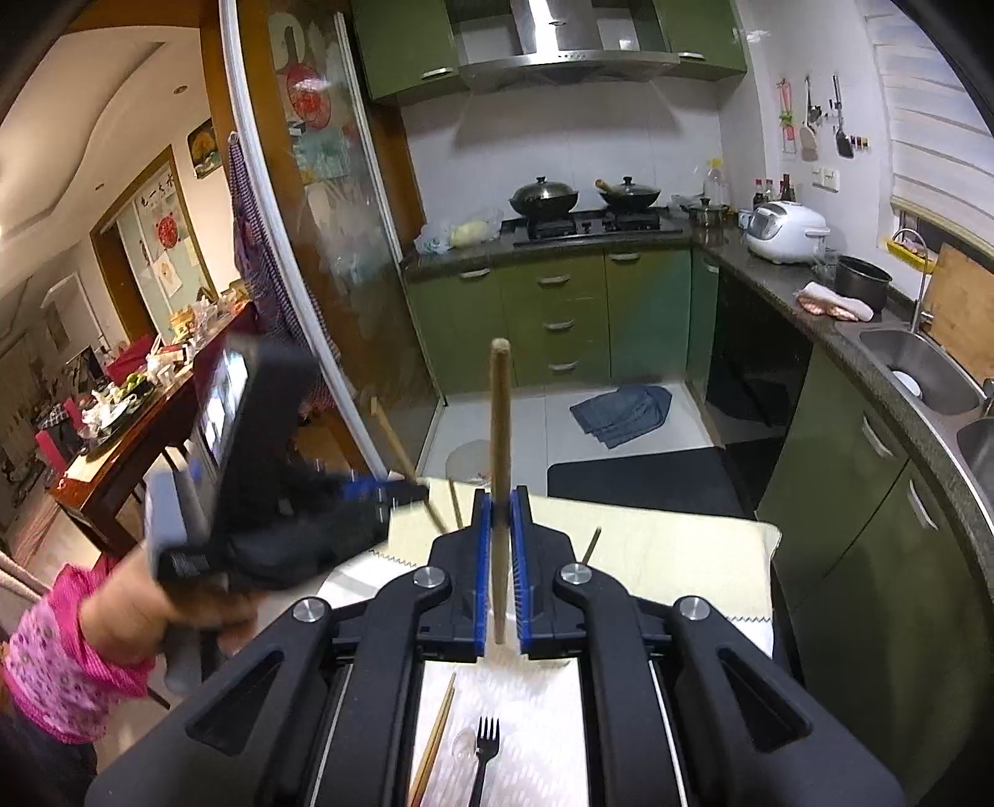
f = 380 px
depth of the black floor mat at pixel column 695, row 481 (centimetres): 134.6
